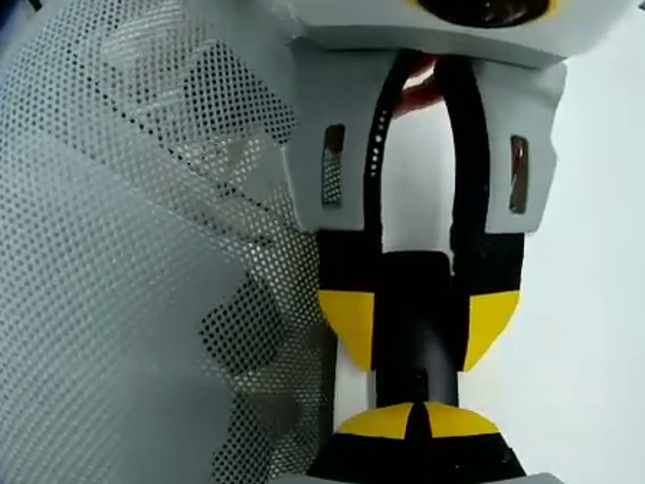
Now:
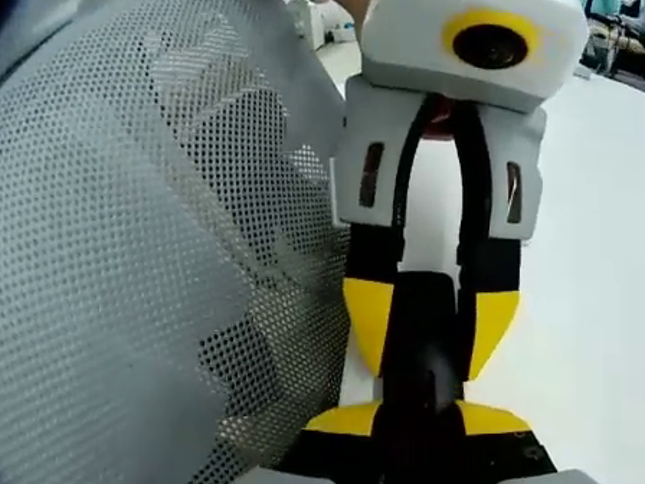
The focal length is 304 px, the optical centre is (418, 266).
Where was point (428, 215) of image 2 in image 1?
[420, 181]
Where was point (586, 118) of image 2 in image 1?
[603, 52]
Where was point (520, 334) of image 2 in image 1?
[519, 324]
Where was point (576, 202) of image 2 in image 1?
[591, 157]
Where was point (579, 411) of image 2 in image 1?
[573, 406]
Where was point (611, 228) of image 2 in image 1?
[628, 191]
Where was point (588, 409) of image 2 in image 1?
[582, 405]
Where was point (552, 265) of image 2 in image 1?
[560, 239]
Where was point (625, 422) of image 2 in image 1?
[619, 418]
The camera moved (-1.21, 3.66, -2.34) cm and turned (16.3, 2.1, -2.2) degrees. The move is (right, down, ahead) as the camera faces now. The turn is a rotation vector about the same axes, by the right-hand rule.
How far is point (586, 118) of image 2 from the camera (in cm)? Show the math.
In image 1: (603, 52)
Lens distortion: too large to triangulate
Depth ≈ 35.4 cm
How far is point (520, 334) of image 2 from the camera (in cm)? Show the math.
In image 1: (519, 324)
Lens distortion: too large to triangulate
Depth ≈ 16.7 cm
